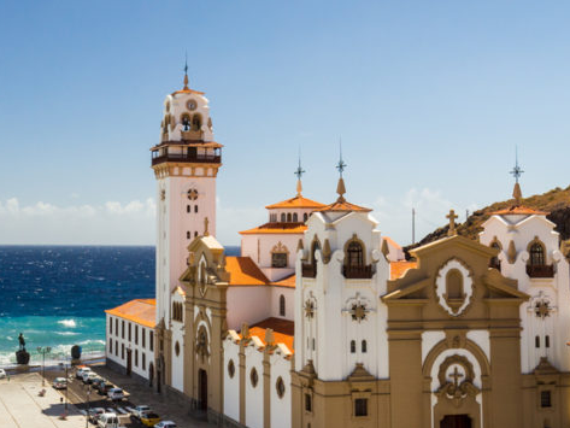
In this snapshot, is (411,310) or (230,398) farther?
(230,398)

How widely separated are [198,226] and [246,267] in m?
8.05

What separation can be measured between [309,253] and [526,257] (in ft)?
45.1

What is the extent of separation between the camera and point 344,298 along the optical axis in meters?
44.7

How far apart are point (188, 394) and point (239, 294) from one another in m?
10.7

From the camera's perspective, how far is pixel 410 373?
46168 mm

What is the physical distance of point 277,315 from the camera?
58359 millimetres

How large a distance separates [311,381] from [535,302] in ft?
49.2

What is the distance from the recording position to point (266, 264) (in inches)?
2411

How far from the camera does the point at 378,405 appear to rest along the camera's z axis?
148 ft

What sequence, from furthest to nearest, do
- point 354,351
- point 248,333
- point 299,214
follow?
1. point 299,214
2. point 248,333
3. point 354,351

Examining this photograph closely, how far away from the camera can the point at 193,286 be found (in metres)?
60.8

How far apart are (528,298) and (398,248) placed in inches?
680

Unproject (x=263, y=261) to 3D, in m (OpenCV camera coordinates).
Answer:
(-1.87, 3.72, 61.40)

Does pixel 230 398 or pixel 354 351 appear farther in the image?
pixel 230 398

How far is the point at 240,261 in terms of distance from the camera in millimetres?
60950

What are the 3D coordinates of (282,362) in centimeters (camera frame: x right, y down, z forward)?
(-32, 907, 4817)

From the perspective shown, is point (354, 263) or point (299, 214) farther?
point (299, 214)

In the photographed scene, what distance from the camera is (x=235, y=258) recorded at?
2449 inches

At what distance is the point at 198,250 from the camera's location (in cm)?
6057

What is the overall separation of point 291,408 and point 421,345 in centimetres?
844

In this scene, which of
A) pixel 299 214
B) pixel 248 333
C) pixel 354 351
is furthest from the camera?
pixel 299 214

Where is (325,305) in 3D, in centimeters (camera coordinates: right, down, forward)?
(213, 514, 4448)
